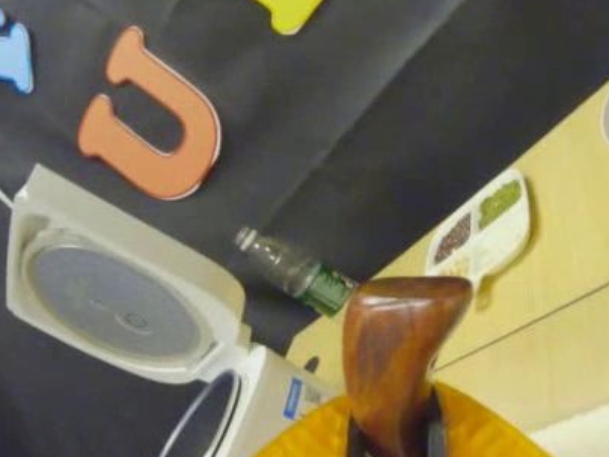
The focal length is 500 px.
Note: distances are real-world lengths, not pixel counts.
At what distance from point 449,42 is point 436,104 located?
106 millimetres

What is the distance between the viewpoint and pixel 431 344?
0.11 meters

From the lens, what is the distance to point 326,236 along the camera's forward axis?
814 mm

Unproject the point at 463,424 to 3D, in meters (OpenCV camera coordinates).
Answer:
(0.039, 0.059, 0.112)

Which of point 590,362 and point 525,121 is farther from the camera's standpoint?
point 525,121

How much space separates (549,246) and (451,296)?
346 millimetres

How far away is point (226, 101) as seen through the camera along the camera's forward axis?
0.76m

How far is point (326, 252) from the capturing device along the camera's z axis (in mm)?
828

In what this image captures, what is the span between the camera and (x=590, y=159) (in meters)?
0.42

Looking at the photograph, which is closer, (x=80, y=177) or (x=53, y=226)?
(x=53, y=226)

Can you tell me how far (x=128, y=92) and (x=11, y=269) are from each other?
0.53 meters

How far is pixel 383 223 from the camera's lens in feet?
2.57

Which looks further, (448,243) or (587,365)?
(448,243)

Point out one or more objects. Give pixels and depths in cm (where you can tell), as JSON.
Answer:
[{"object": "dark wooden spoon", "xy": [403, 334], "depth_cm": 10.7}, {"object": "cooker", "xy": [272, 403]}, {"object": "small divided dish", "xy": [480, 223], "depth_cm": 51.8}, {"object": "green bottle", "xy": [297, 269], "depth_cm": 59.4}]

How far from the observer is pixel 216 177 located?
2.654 ft

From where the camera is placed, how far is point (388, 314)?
10.8 cm

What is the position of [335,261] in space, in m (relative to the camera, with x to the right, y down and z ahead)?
(0.052, 0.066, 0.833)

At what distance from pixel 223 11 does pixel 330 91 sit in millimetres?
231
